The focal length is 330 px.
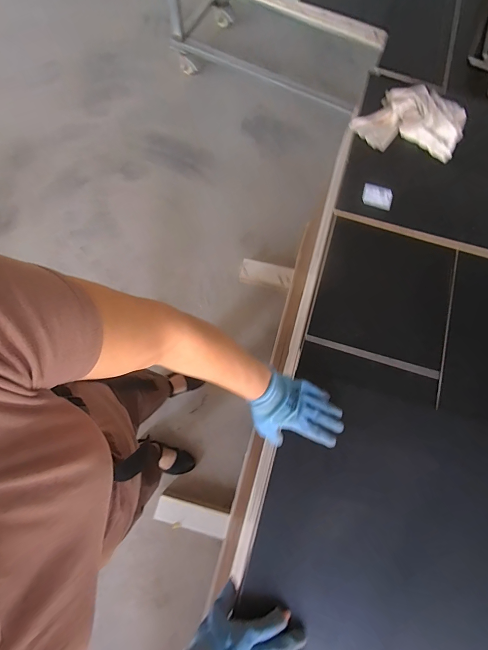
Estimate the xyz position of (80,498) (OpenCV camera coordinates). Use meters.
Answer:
(-0.126, 0.134, 0.254)

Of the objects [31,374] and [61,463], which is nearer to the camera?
[31,374]

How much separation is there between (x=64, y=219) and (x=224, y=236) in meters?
0.784

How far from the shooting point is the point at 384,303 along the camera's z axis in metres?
0.736

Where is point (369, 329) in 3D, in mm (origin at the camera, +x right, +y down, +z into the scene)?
(280, 11, 736)

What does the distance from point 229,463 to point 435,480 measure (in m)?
0.904

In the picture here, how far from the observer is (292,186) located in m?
1.702

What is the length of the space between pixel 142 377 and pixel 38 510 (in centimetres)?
50.3

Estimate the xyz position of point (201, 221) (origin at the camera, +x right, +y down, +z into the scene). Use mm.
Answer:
(-224, -542, 1724)

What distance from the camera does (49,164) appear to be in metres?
1.738

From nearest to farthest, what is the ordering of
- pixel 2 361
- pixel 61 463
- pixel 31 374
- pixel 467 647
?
1. pixel 2 361
2. pixel 31 374
3. pixel 61 463
4. pixel 467 647

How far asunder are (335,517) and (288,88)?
198.7 cm

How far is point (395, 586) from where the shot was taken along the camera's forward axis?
58.6 cm

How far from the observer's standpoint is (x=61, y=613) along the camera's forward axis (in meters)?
0.231

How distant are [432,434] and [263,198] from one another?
1.439 meters

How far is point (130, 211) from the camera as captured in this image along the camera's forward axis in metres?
1.641

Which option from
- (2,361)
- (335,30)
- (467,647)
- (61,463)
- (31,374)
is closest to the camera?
(2,361)

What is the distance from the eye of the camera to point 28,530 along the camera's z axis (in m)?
0.208

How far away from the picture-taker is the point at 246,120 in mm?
1774

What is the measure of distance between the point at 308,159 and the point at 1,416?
1.834 meters

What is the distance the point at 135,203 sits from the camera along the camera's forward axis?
5.347 feet

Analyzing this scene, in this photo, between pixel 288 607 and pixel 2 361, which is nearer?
pixel 2 361

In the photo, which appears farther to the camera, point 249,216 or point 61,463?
point 249,216
